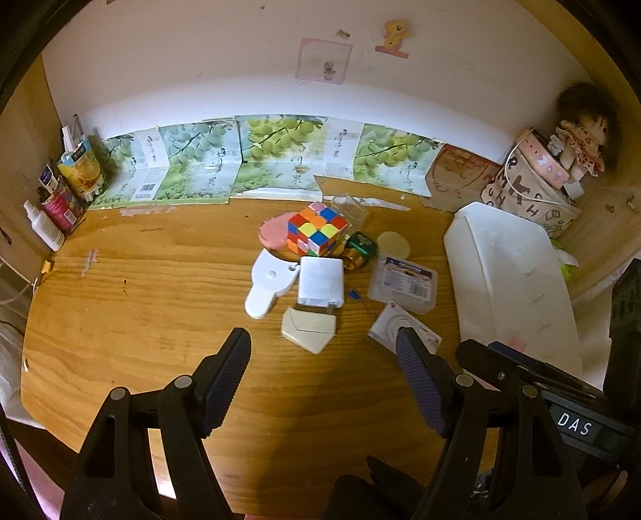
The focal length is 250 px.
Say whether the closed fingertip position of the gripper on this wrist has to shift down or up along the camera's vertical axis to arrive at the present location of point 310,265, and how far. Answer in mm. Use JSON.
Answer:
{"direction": "up", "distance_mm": 38}

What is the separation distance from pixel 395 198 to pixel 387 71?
0.227m

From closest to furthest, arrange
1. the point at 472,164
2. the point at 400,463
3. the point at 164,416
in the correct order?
the point at 164,416 < the point at 400,463 < the point at 472,164

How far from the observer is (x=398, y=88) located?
0.293 metres

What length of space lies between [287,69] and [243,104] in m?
0.091

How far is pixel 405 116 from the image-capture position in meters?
0.337

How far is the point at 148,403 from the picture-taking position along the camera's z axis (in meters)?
0.062

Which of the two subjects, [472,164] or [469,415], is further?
[472,164]

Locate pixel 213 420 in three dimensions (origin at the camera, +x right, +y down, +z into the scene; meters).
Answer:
(-0.037, 0.052, 0.067)

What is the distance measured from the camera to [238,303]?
29.5cm

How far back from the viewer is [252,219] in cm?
36.0

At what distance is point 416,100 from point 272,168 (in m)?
0.282

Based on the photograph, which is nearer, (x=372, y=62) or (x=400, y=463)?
(x=400, y=463)

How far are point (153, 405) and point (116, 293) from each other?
1.059ft

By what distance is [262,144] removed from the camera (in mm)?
392

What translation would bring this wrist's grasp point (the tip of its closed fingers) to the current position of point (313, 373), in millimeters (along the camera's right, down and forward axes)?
(-9, 88, 137)

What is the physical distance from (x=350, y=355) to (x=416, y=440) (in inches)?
5.75

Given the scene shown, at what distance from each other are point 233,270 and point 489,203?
531 mm

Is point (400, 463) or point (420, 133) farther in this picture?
point (420, 133)

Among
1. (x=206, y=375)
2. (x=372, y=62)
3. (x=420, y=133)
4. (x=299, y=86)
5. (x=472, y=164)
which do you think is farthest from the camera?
(x=472, y=164)

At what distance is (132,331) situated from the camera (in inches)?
9.94

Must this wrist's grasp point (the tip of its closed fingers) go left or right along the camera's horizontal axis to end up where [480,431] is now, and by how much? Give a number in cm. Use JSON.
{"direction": "right", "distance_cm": 4.6}

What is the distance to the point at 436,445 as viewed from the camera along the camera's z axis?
0.759 ft

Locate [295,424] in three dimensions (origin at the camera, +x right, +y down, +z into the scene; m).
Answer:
(-0.029, 0.176, 0.236)

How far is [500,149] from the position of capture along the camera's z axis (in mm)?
360

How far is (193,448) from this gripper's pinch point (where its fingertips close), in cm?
9.2

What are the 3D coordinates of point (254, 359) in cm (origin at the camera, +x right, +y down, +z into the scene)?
(-7.8, 10.7, 26.6)
